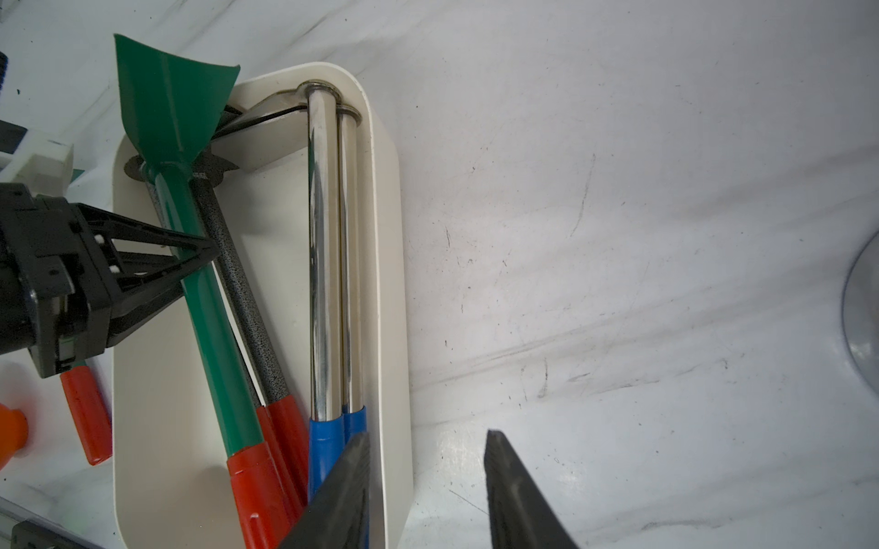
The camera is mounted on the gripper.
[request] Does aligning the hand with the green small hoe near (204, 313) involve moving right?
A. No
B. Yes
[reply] A
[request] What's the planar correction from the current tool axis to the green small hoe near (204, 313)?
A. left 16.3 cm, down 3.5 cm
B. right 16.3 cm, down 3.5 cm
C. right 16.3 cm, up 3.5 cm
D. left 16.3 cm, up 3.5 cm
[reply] A
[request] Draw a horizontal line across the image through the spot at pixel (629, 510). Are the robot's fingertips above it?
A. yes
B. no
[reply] A
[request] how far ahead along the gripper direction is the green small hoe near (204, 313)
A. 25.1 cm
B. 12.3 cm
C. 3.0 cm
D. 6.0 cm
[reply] B
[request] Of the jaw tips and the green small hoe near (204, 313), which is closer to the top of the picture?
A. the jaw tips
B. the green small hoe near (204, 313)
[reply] B
